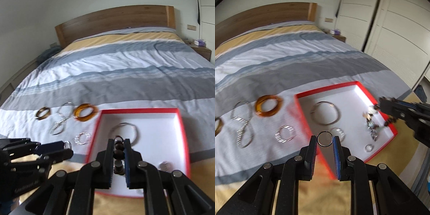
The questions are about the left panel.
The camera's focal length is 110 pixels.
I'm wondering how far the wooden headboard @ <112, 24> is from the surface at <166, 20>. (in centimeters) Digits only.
79.1
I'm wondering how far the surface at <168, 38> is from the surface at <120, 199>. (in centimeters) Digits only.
137.3
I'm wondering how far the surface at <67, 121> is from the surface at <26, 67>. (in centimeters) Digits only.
179.9
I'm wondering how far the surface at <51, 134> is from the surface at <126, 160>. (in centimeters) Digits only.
32.2
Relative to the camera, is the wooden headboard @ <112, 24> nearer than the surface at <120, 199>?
no
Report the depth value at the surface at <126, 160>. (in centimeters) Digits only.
8.2
